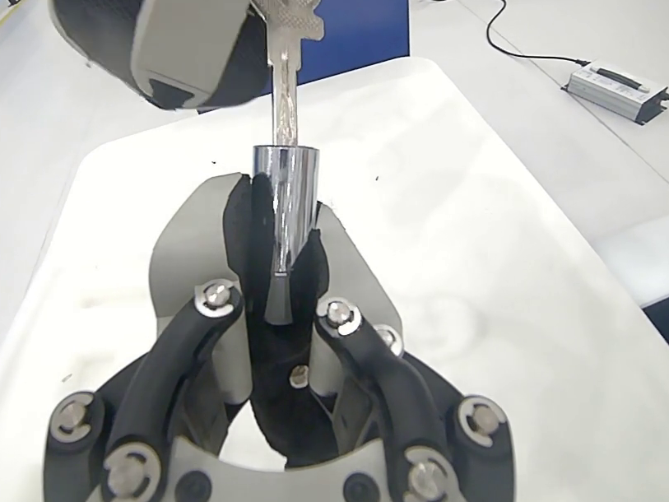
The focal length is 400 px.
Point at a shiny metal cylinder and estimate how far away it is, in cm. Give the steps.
Position in the image: (290, 169)
Edges: (286, 146), (286, 323)
Size in the image = 323 - 146 = 177 px
Real size ≈ 4.6 cm
Distance from the camera = focal length · real size / size in the image = 400 · 4.6 / 177 = 10.4 cm
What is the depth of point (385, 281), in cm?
37.9
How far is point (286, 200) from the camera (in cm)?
10.1
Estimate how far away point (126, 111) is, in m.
2.046
